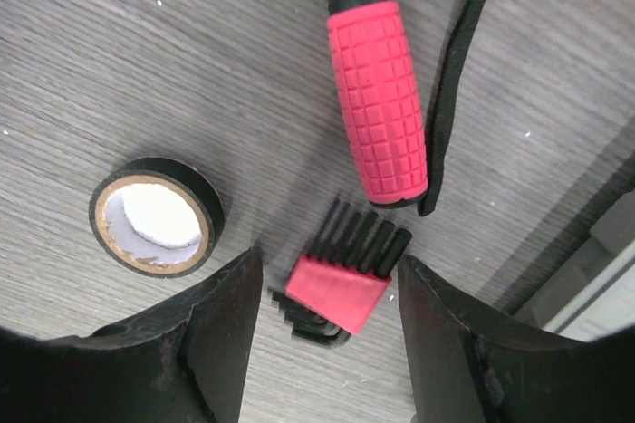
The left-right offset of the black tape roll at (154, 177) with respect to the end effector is fifty-four millimetres to the left.
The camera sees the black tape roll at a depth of one hundred twenty-three millimetres.
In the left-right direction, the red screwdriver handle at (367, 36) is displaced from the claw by eleven millimetres to the right.
